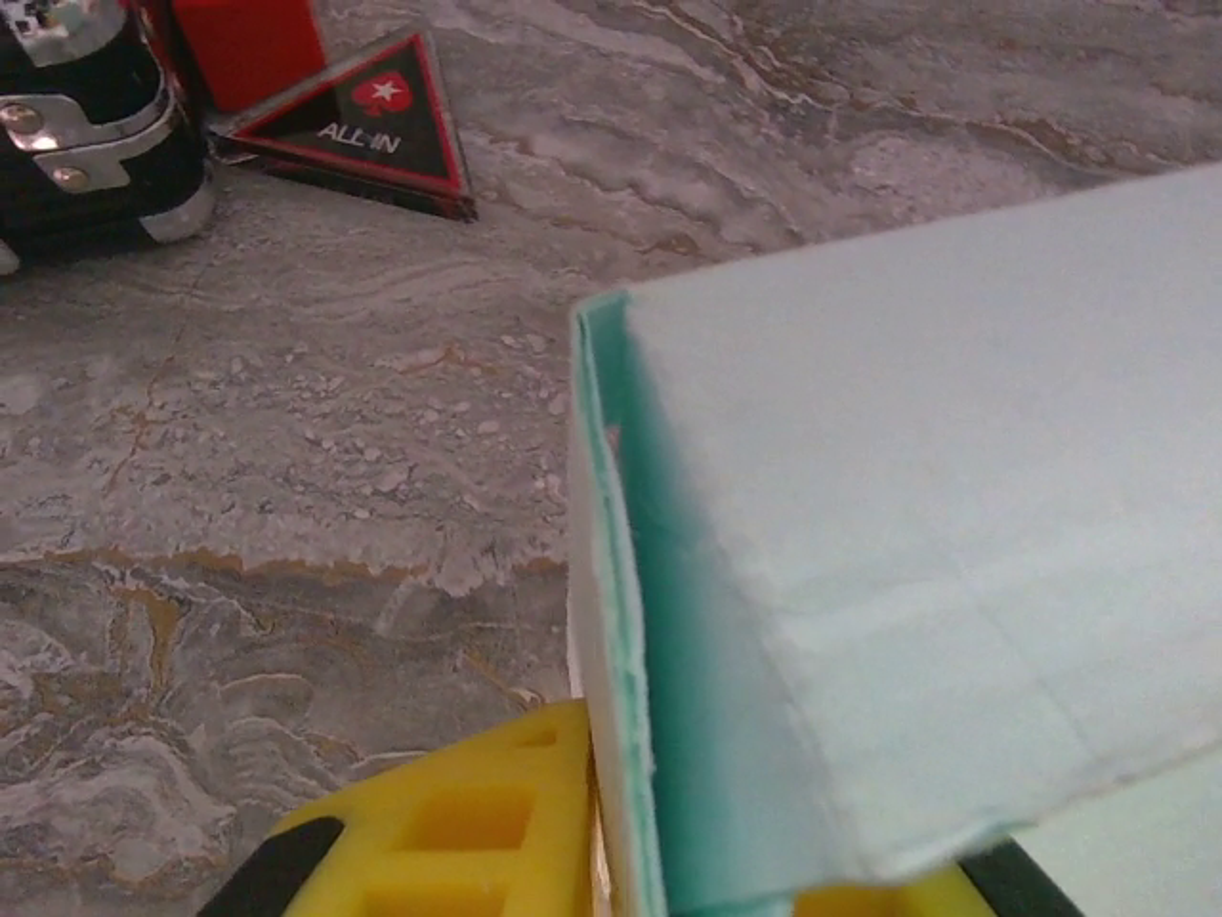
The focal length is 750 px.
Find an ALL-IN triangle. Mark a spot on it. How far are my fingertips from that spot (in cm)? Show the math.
Where the fingertips would meet: at (630, 741), depth: about 9.3 cm
ALL-IN triangle: at (363, 128), depth: about 18.7 cm
Forward = object depth - fingertip depth = 18.7 - 9.3 = 9.4 cm
Right of the fingertips: about -6.6 cm
Down from the fingertips: about -11.8 cm
Distance = sqrt(forward^2 + right^2 + down^2) = sqrt(9.4^2 + (-6.6)^2 + (-11.8)^2) = 16.5 cm
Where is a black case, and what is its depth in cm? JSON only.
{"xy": [104, 153], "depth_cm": 14.2}
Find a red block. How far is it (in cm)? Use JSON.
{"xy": [252, 46], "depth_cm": 18.2}
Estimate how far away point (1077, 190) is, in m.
0.207
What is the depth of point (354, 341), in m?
0.168
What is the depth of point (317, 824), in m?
0.063
